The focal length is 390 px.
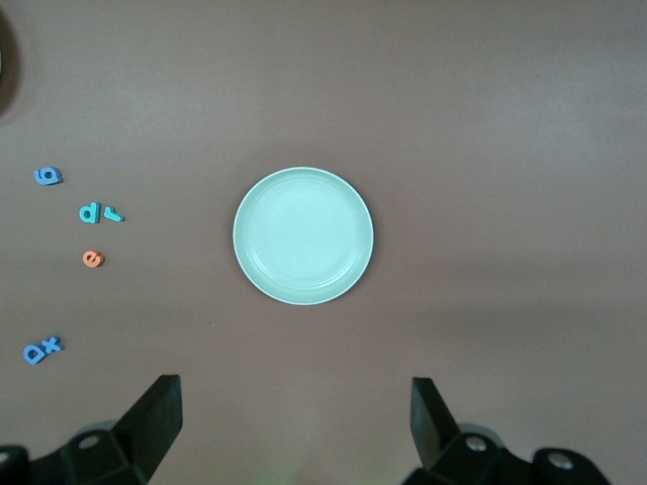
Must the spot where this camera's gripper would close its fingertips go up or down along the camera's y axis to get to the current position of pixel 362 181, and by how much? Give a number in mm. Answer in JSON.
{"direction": "up", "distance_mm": 150}

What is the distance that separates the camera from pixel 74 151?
0.566 metres

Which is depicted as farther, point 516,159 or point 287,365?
point 287,365

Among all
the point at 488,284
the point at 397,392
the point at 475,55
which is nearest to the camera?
the point at 475,55

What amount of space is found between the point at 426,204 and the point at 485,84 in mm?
180

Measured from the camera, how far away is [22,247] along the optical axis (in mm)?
597

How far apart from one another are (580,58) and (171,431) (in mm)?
634

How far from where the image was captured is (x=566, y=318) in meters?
0.589

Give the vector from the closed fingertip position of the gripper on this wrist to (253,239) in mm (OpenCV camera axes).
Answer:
(-96, -66, 408)

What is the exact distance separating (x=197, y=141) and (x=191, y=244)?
150 mm

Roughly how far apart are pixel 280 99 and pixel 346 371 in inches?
16.54

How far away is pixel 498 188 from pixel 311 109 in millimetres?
288

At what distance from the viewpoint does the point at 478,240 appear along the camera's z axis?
1.874ft

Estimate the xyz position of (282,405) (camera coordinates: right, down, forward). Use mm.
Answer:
(-71, 263, 633)

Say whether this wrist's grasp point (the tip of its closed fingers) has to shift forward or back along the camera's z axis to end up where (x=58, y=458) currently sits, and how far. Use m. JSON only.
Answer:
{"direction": "back", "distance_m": 0.062}

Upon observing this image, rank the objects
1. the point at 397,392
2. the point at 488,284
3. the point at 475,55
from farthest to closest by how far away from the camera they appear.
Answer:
the point at 397,392, the point at 488,284, the point at 475,55

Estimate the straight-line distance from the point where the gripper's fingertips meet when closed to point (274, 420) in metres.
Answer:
0.534

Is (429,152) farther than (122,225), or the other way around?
(122,225)

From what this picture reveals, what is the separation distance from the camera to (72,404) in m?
0.648

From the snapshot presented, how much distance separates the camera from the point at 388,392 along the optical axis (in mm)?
622

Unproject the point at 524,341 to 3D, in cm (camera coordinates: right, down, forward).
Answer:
(30.5, 14.9, 59.8)

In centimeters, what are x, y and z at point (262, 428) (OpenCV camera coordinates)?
(-10.5, 30.6, 64.3)

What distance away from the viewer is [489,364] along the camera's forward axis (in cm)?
60.7

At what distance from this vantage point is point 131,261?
596 mm

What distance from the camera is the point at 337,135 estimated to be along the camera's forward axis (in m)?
0.550

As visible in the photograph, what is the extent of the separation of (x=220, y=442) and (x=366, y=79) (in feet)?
2.018

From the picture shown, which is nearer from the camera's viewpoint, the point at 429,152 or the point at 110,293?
the point at 429,152
